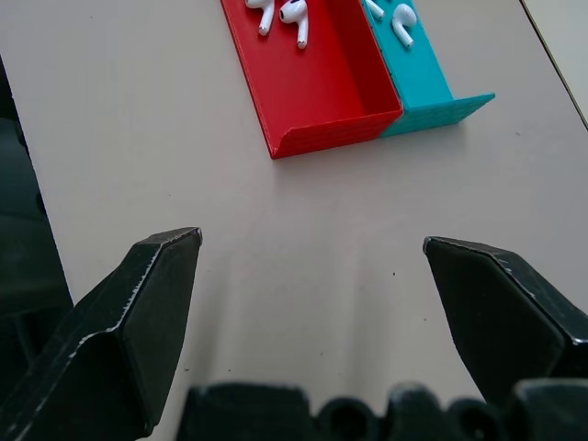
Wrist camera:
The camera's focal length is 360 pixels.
depth check: the point at <260, 70> beyond the point at <270, 366>?
yep
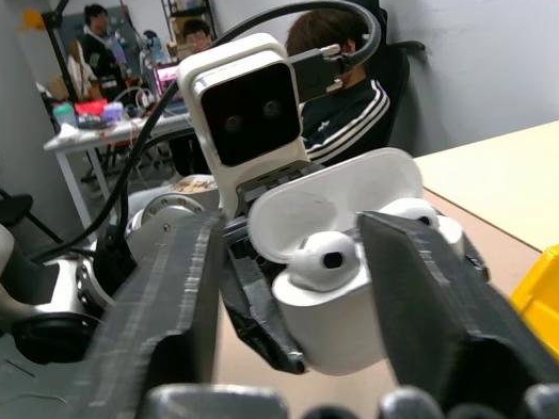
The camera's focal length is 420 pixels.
depth check: the point at <554, 342> beyond the point at <318, 288>?
yep
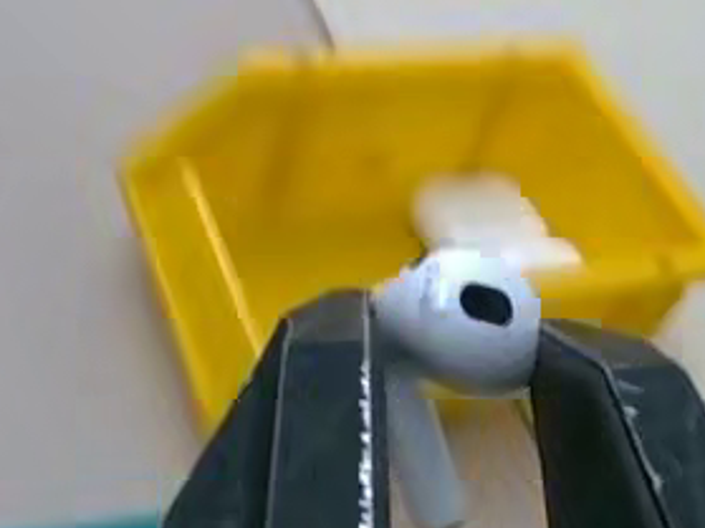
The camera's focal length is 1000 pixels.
depth check: the point at <251, 41> beyond the point at <501, 291>?
yep
